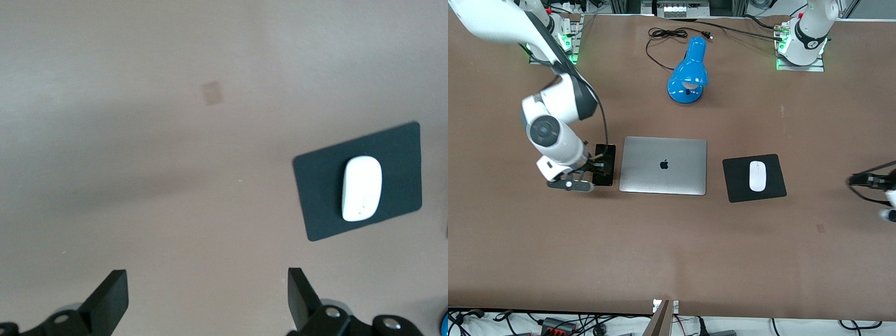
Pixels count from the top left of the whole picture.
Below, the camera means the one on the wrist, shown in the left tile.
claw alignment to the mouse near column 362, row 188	right 8.8 inches, up 0.5 inches
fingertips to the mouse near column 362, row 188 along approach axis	10.4 inches
